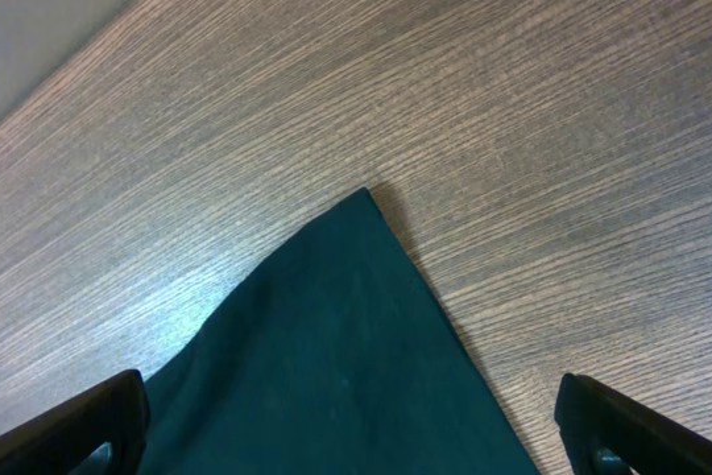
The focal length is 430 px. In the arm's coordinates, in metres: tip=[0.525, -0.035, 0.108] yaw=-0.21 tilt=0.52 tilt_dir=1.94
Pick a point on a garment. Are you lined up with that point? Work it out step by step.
Garment: at (322, 381)
Going straight down, the gripper lands at: (434, 310)
Error right in the image ≈ -0.059 m
Error up in the image ≈ -0.041 m
Image right, in the arm's axes = (cos(yaw), sin(yaw)) = (cos(-0.21), sin(-0.21)) = (0.978, -0.208)
Image up, in the arm's axes = (-sin(yaw), cos(yaw)) = (0.208, 0.978)
Move = error right × image right + error up × image up = -0.059 × (0.978, -0.208) + (-0.041) × (0.208, 0.978) = (-0.066, -0.028) m
New position = tip + move = (0.525, -0.035) + (-0.066, -0.028) = (0.459, -0.063) m
Length of the move = √((-0.066)² + (-0.028)²) = 0.072 m
Lined up (within 0.02 m)? 0.072 ≥ 0.02, so no
